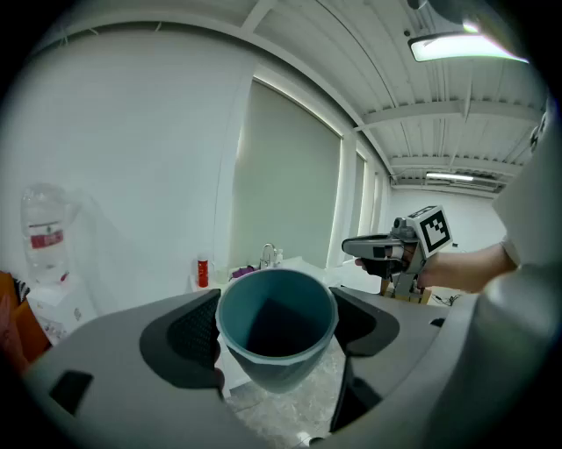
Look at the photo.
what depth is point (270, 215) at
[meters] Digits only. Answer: 1.22
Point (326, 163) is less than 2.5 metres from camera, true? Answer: yes
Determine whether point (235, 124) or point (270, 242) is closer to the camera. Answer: point (235, 124)
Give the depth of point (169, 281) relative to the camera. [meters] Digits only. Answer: 0.66
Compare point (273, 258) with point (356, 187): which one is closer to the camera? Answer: point (273, 258)
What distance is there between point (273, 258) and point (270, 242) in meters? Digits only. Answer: 0.22
